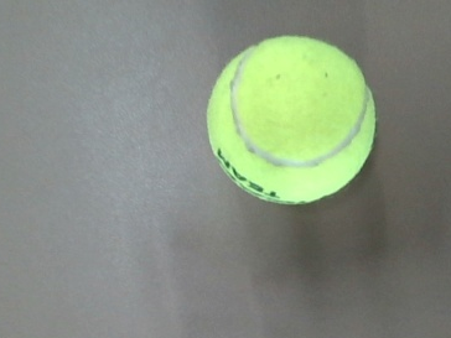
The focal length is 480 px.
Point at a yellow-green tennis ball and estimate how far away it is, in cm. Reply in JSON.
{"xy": [291, 110], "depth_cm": 14.4}
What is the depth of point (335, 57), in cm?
14.6
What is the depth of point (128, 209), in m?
0.224
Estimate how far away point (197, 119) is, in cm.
21.7
